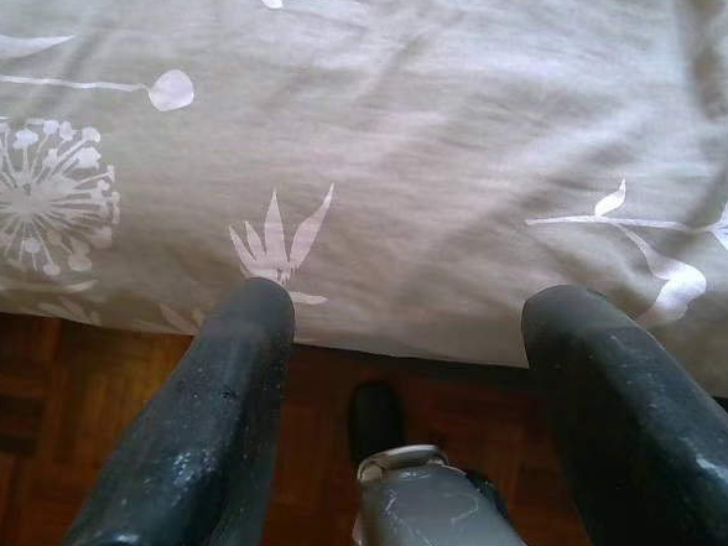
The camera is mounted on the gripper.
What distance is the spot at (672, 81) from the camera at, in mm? 246 millimetres.
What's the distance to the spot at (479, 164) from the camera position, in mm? 245 millimetres.
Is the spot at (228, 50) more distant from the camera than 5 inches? Yes.
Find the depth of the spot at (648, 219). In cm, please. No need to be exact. 24 centimetres.
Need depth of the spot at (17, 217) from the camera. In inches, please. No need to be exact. 10 inches.
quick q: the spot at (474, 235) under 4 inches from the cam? No.
